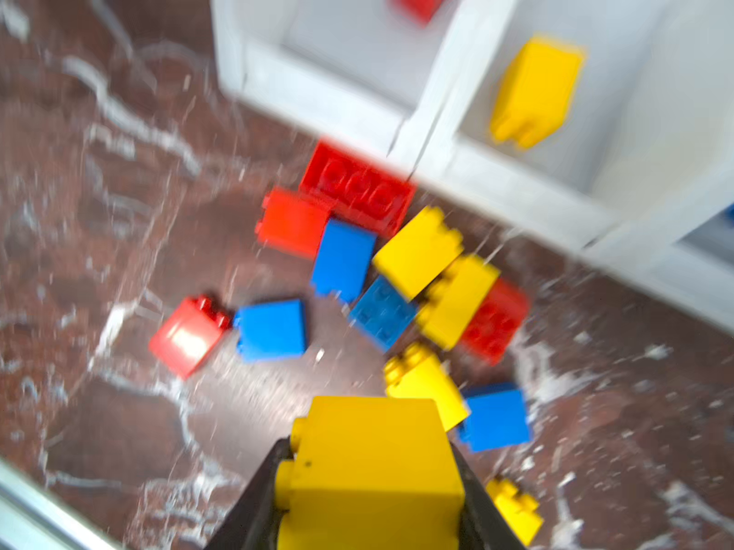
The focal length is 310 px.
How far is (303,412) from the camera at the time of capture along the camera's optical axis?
20.8cm

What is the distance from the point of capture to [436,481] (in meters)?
0.073

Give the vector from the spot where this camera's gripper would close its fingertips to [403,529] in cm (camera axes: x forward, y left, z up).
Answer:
(-2.2, -1.1, -0.5)

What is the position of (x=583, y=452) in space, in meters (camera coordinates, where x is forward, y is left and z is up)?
(0.211, -0.145, -0.112)

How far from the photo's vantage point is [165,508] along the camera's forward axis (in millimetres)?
208

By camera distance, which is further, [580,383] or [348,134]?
[580,383]

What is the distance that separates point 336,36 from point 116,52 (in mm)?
148

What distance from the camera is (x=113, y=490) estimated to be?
207mm

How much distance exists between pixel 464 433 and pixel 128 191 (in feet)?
0.876

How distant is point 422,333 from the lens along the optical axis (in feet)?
0.683

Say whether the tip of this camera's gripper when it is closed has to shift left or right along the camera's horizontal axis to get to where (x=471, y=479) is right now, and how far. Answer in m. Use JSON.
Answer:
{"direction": "right", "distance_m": 0.028}

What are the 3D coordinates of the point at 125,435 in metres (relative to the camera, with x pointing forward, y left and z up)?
(0.207, 0.164, -0.102)

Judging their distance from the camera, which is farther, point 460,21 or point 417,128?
point 417,128

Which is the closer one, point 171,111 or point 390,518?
point 390,518

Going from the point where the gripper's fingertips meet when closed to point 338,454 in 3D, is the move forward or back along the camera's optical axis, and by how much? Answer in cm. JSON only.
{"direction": "back", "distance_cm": 1.7}

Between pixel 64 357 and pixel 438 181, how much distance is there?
26.8 cm

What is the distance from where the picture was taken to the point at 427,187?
20.8 cm

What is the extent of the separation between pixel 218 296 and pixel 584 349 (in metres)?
0.248

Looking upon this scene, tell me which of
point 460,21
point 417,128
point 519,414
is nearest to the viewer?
point 460,21

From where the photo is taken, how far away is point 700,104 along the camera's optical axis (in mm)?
149

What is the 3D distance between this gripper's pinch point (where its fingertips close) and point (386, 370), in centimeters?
10.2

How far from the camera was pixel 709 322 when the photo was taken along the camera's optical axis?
8.30 inches

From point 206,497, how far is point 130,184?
205 millimetres

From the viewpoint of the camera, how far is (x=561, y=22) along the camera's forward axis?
204 millimetres

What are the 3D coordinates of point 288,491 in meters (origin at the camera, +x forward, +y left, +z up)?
(0.070, 0.018, -0.046)

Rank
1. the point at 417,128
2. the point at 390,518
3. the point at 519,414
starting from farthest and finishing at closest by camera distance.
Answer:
the point at 519,414 > the point at 417,128 > the point at 390,518

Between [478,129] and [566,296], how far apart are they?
0.390ft
